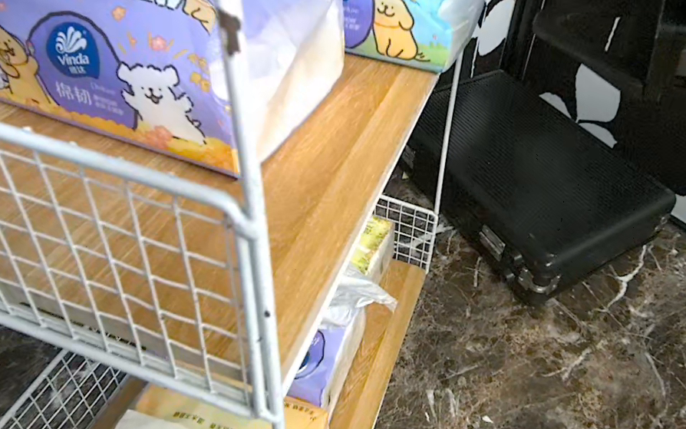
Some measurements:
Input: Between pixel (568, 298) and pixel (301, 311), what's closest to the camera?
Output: Pixel (301, 311).
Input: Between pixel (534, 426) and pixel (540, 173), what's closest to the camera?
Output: Pixel (534, 426).
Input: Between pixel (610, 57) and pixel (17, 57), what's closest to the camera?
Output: Pixel (17, 57).
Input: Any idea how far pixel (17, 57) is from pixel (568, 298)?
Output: About 48.1 cm.
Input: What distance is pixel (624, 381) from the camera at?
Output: About 43.9 cm.
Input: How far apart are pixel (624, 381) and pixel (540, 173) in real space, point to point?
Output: About 21.6 cm.
